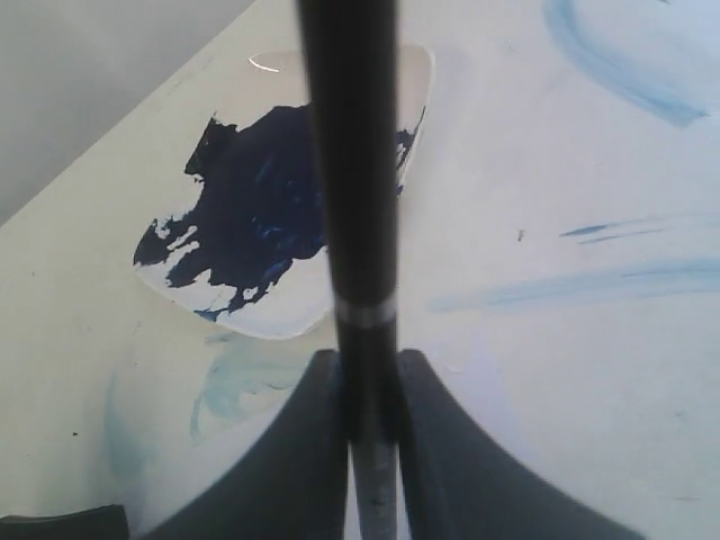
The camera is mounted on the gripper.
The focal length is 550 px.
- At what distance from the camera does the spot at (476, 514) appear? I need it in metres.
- 0.063 m, roughly.
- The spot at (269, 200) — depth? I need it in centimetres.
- It's 43.9 cm away.
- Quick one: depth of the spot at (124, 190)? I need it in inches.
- Approximately 23.3 in.
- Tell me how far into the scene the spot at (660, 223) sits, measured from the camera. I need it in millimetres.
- I'd estimate 272 mm.
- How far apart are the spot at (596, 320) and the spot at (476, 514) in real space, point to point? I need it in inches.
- Looks like 9.0 in.
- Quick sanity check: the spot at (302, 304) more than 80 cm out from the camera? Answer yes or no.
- no
